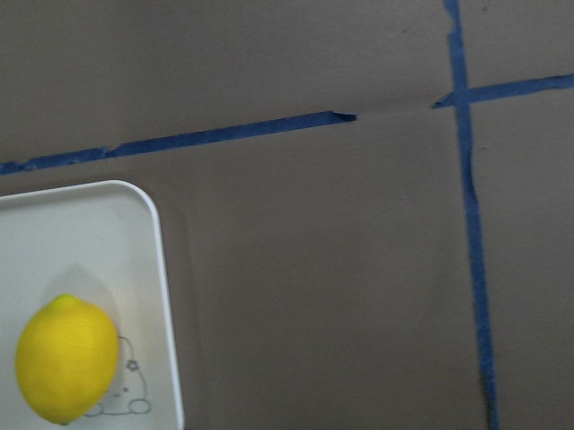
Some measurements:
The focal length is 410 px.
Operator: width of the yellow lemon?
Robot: 68 mm.
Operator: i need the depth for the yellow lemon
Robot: 280 mm.
